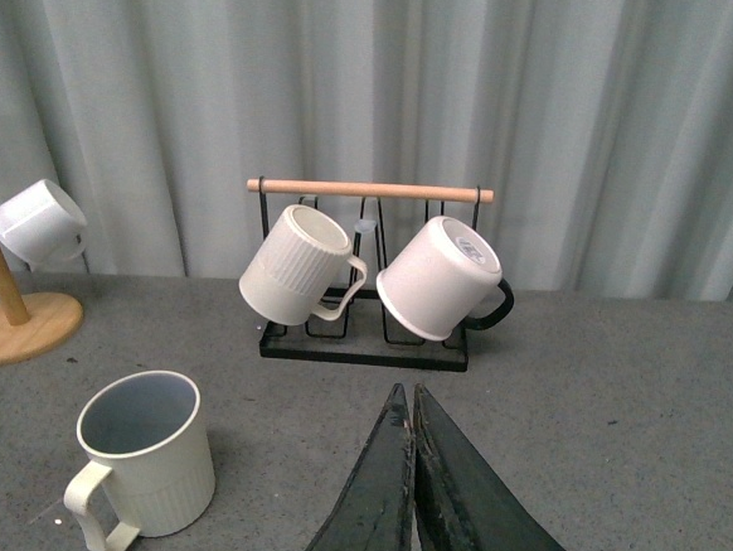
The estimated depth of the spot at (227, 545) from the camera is 36.0 cm.
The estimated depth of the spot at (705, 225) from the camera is 64.7 cm.
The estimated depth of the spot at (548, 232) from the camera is 65.5 cm.
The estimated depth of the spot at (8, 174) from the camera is 61.1 cm.
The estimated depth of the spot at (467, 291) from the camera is 45.0 cm.
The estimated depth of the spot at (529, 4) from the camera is 54.7 cm.
